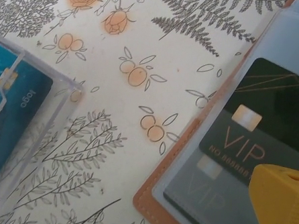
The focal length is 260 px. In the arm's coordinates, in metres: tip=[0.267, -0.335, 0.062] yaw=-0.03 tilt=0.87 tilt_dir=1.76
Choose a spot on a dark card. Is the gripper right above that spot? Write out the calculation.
Dark card: pixel (280, 101)
Where the gripper would land: (148, 183)
Offset right in the picture ≈ 0.070 m
Offset up in the picture ≈ 0.035 m
Picture right, in the arm's axes = (cos(yaw), sin(yaw)) = (cos(-0.03), sin(-0.03)) = (1.000, -0.030)
Picture up, in the arm's axes = (-sin(yaw), cos(yaw)) = (0.030, 1.000)
Move = offset right × picture right + offset up × picture up = 0.070 × (1.000, -0.030) + 0.035 × (0.030, 1.000) = (0.071, 0.033) m
Target = tip + move = (0.267, -0.335) + (0.071, 0.033) = (0.338, -0.302) m
Distance to move = √(0.071² + 0.033²) = 0.078 m
Lined up (within 0.02 m)? 0.078 ≥ 0.02, so no
